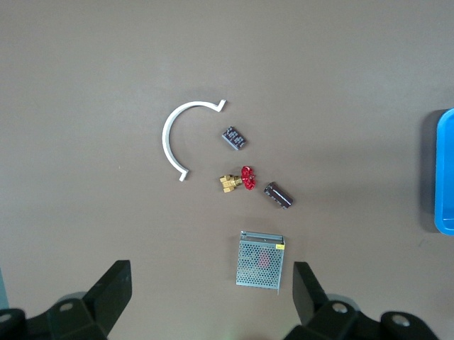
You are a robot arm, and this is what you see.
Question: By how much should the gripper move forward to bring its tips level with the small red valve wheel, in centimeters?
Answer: 41.4cm

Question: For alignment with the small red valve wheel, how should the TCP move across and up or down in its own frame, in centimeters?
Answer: 5.0cm right / 1.7cm up

